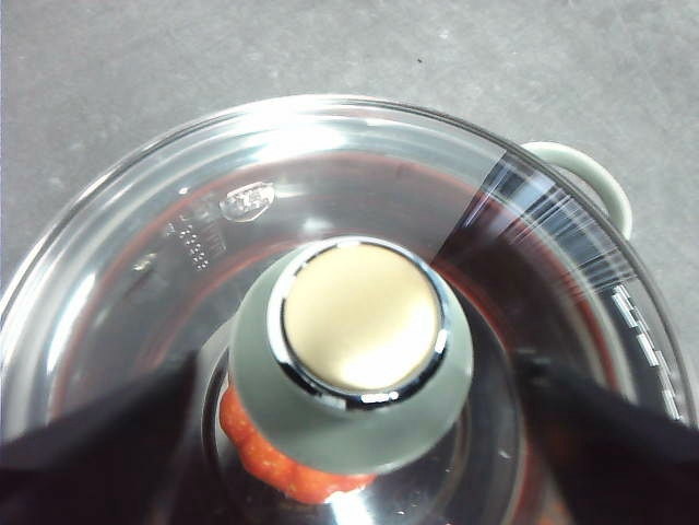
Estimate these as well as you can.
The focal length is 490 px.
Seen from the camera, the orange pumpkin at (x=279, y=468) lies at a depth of 6 centimeters.
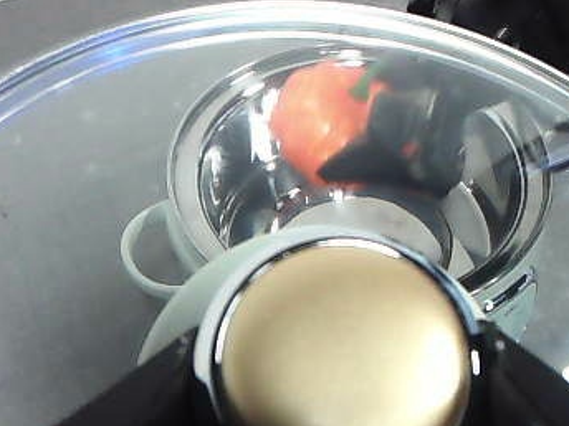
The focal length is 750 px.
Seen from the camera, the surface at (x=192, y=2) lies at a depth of 81 centimeters.
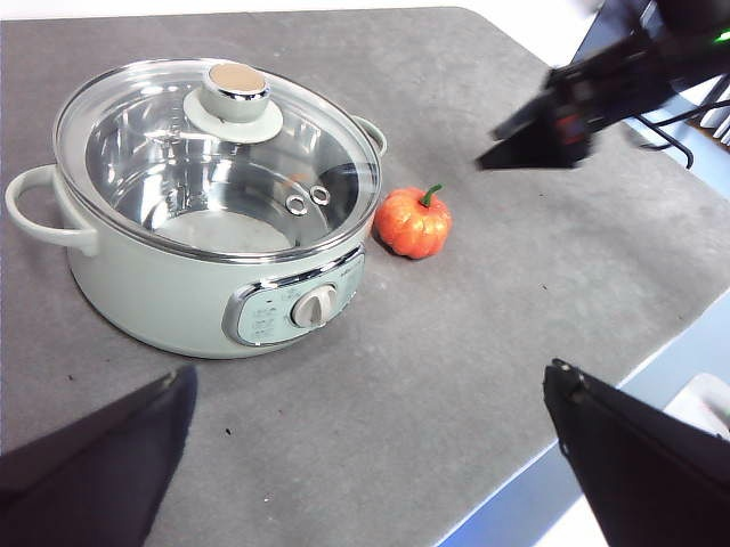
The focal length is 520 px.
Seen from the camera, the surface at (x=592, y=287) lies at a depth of 63 centimeters.
